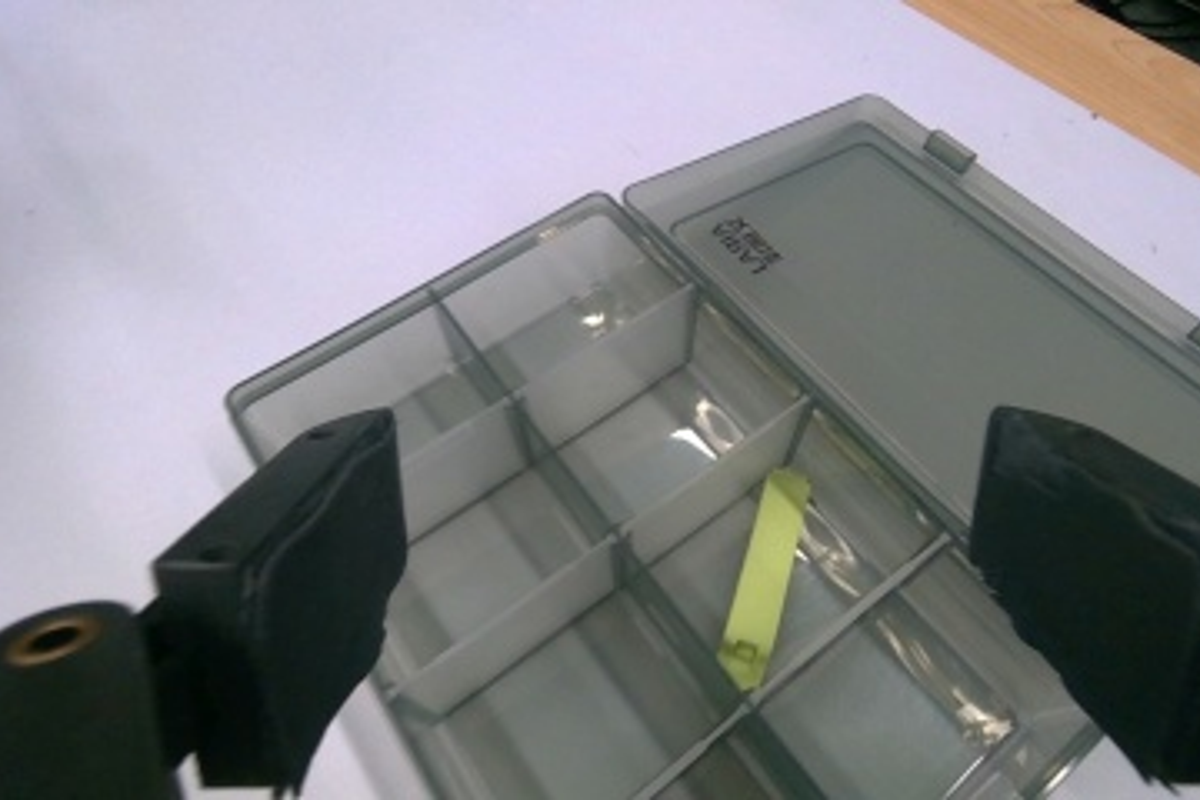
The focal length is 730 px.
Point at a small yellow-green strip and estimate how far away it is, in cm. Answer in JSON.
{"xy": [758, 605], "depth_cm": 20.1}
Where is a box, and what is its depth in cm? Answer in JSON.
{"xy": [821, 295], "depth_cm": 25.2}
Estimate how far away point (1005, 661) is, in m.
0.20
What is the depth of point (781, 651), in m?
0.20
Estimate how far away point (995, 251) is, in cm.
26.5
